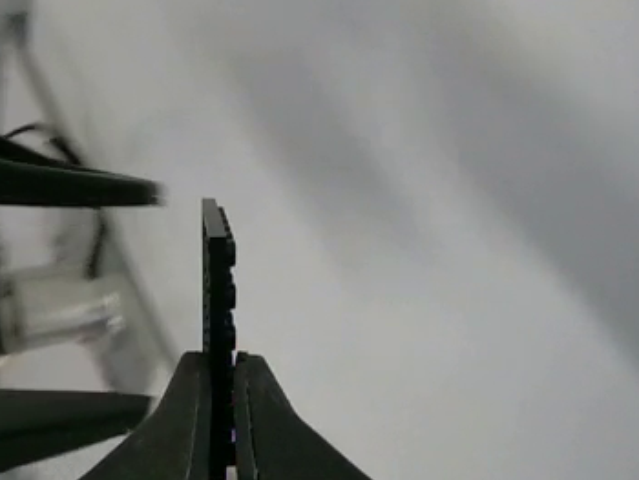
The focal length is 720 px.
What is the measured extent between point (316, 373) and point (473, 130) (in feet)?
0.503

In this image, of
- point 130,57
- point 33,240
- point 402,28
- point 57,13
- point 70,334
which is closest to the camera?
point 402,28

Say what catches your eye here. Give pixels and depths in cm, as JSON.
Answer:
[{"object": "thin black lego plate", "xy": [219, 292], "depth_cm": 12.8}]

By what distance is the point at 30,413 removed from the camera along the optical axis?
169 mm

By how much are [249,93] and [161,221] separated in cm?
14.5

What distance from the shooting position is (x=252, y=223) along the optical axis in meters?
0.385

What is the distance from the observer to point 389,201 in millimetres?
298

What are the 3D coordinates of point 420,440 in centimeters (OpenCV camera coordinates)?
(4.2, 8.4, 30.3)

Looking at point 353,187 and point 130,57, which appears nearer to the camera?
point 353,187

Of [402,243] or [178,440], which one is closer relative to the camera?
[178,440]

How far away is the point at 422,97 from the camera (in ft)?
0.905

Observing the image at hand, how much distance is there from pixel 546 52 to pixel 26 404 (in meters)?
0.185

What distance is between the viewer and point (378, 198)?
0.992 feet

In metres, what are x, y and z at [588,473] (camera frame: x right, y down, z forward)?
(0.087, 0.076, 0.242)

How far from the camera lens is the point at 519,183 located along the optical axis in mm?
248

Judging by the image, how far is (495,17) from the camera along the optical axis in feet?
0.803

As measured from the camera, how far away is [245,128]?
0.376 m

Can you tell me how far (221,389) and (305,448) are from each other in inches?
1.23
